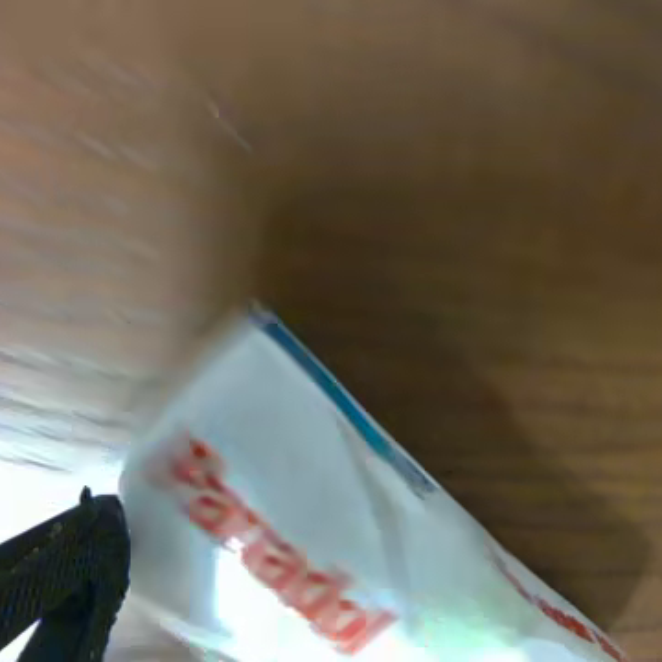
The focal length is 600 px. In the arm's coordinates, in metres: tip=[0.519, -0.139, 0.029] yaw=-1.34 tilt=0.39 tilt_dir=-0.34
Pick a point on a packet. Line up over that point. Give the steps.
Packet: pixel (311, 558)
Spot straight below the gripper: (381, 469)
Offset right in the picture ≈ -0.016 m
Offset up in the picture ≈ -0.004 m
Picture right, in the arm's axes = (cos(yaw), sin(yaw)) = (cos(-1.34), sin(-1.34)) = (0.229, -0.973)
Picture up, in the arm's axes = (-sin(yaw), cos(yaw)) = (0.973, 0.229)
Move = offset right * picture right + offset up * picture up = -0.016 * (0.229, -0.973) + (-0.004) * (0.973, 0.229) = (-0.008, 0.015) m
Goal = tip + move = (0.519, -0.139) + (-0.008, 0.015) = (0.511, -0.124) m
Length of the move = sqrt((-0.008)^2 + 0.015^2) = 0.017 m
Lined up before moving (within 0.02 m)? 0.017 < 0.02, so yes
